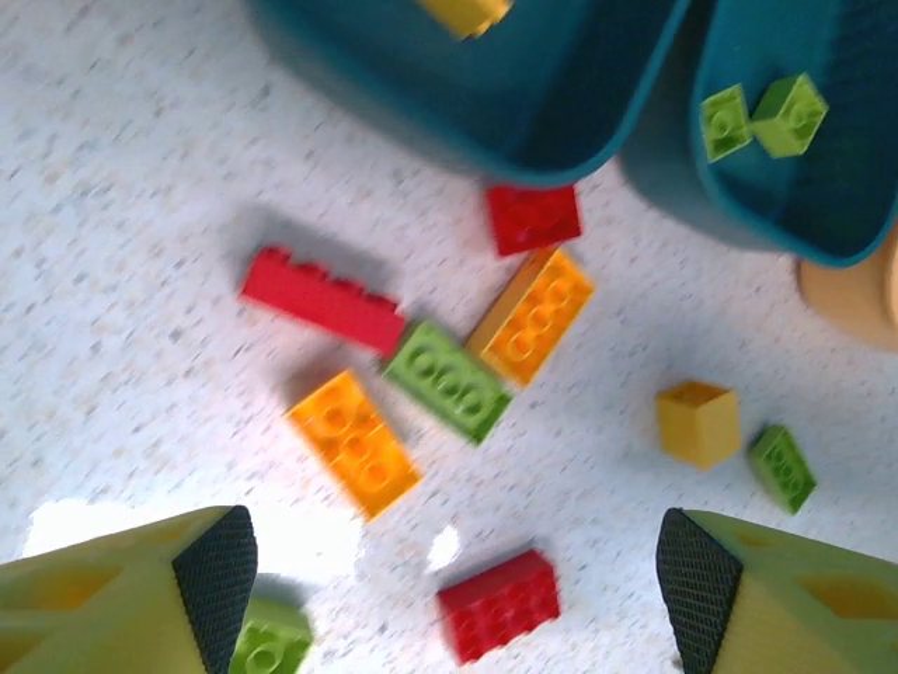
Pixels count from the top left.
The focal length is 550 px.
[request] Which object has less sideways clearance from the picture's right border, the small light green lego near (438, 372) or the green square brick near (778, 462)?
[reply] the green square brick
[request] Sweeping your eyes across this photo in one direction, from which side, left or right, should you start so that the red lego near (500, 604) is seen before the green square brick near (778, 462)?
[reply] left
